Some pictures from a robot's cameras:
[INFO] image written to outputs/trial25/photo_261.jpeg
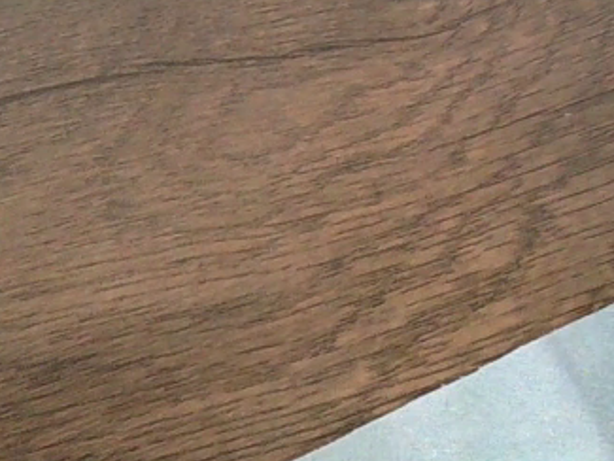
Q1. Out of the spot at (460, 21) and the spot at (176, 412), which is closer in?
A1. spot at (176, 412)

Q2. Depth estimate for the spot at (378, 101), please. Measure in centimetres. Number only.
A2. 12.5

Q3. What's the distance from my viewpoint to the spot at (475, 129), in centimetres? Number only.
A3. 12.7

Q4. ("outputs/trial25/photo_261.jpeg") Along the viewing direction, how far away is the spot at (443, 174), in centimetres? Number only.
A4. 12.3

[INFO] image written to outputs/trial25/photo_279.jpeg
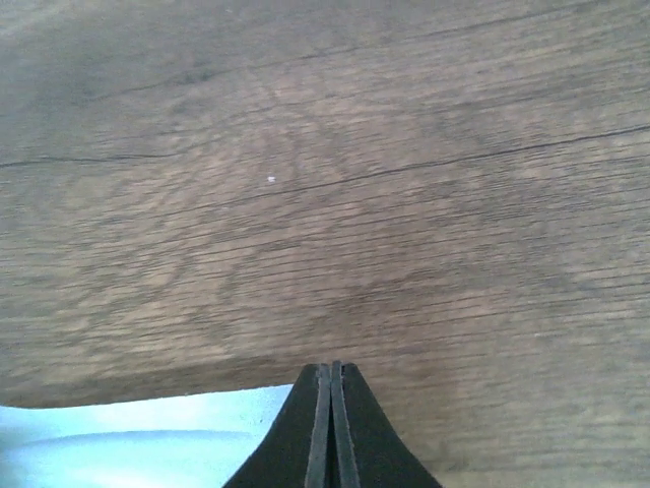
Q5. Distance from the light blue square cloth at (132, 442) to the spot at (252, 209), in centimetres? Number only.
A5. 7.6

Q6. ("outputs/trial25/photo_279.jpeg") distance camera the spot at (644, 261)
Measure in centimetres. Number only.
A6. 10.0

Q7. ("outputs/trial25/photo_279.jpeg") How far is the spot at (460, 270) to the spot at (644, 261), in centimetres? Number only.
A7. 4.5

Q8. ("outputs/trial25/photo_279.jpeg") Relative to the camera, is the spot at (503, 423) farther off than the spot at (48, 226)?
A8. No

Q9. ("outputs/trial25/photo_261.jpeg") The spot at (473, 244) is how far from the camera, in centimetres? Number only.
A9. 11.9

